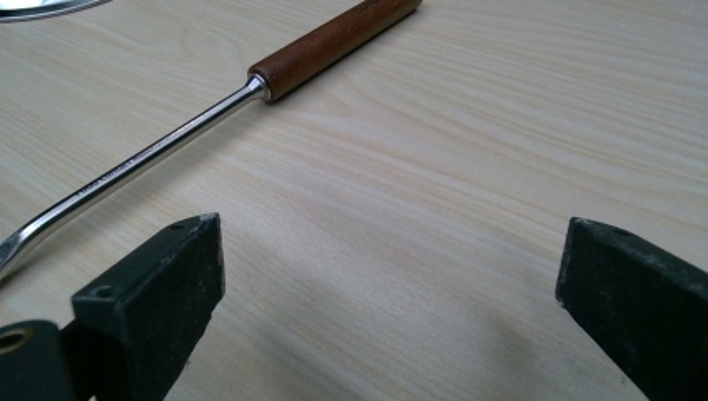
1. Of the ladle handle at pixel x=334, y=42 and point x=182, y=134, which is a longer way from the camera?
The ladle handle at pixel x=334, y=42.
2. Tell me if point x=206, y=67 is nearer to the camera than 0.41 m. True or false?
True.
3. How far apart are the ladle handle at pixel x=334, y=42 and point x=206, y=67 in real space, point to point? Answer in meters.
0.068 m.
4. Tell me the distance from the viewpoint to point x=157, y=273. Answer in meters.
0.061 m.
